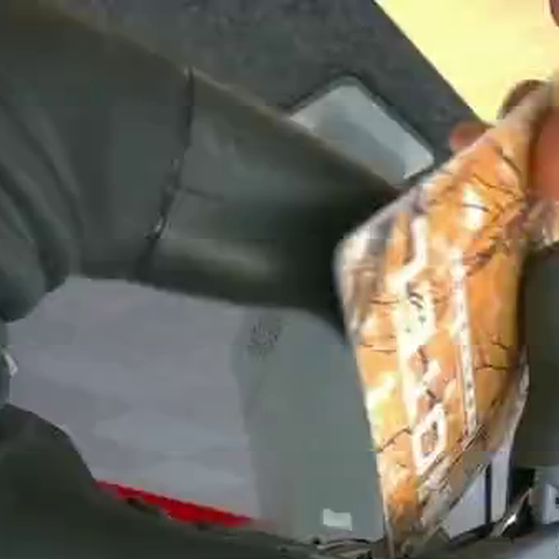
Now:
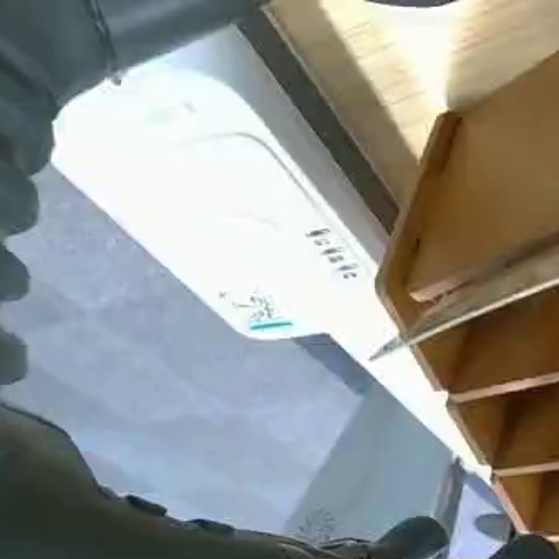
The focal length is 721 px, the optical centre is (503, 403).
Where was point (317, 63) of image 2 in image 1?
out of view
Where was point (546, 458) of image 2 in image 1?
out of view
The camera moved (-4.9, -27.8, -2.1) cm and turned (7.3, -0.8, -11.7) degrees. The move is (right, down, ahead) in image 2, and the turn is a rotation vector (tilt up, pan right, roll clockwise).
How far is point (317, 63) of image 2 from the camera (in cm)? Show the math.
Match in image 1: out of view, so can't triangulate
Depth: about 20.2 cm
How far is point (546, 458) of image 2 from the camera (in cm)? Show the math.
Match in image 1: out of view, so can't triangulate
Depth: about 18.7 cm
